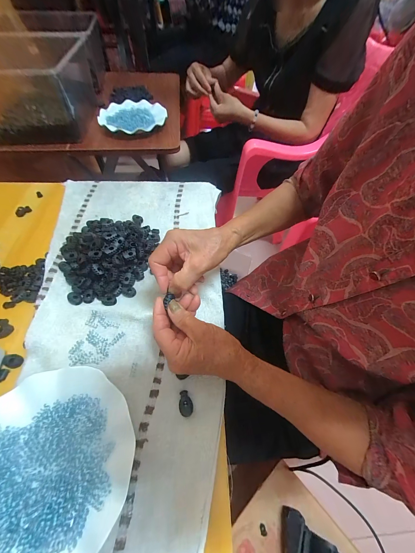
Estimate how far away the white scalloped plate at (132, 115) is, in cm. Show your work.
Opposite edges: (97, 118), (167, 116)
True size ≈ 20.3 cm
Size in the image = sqrt((167 - 97)^2 + (118 - 116)^2) = 70 px
Focal length ≈ 210 px
Depth = focal length * true size / size in the image = 210 * 20.3 / 70 = 60.9 cm
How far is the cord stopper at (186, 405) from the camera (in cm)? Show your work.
Opposite edges: (185, 390), (185, 417)
True size ≈ 3.5 cm
Size in the image = 417 - 390 = 27 px
Depth = focal length * true size / size in the image = 210 * 3.5 / 27 = 27.2 cm
